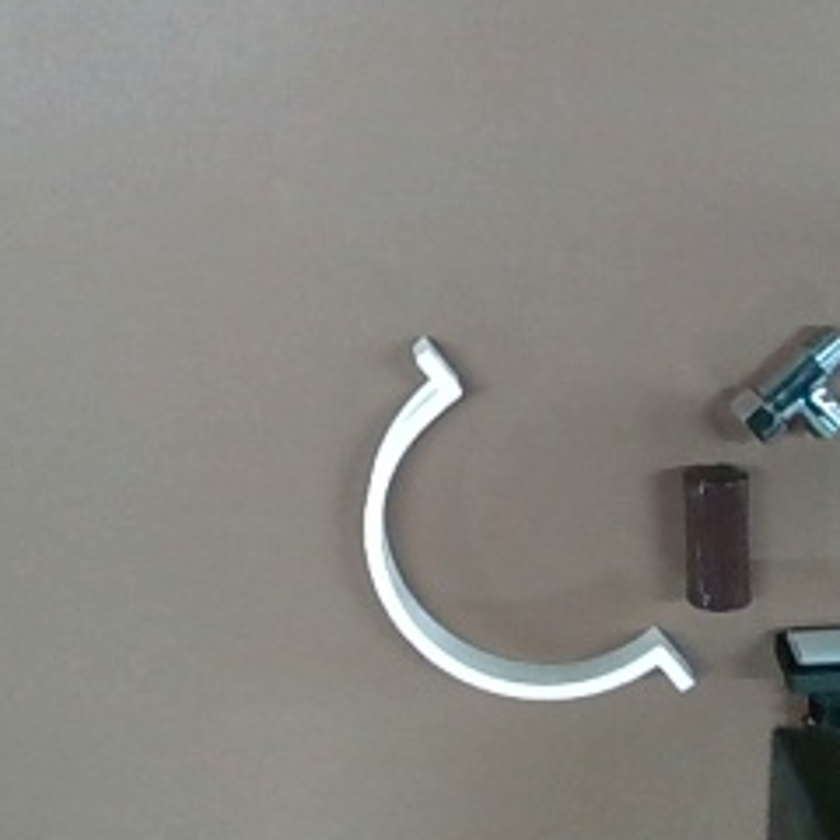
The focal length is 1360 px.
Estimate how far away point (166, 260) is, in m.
0.610
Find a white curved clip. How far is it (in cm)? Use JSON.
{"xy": [439, 642], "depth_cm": 62.0}
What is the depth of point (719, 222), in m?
0.605
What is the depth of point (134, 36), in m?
0.595
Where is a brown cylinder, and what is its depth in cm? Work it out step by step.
Position in the image: (726, 537)
Endpoints: (714, 466), (719, 609)
Apparent span = sqrt((719 - 714)**2 + (609 - 466)**2) = 143 px
True span ~ 6.5 cm
Depth = focal length * true span / apparent span = 1360 * 6.5 / 143 = 61.8 cm
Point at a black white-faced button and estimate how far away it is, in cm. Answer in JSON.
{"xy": [834, 659], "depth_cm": 61.3}
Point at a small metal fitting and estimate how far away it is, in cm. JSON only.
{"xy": [806, 386], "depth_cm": 59.8}
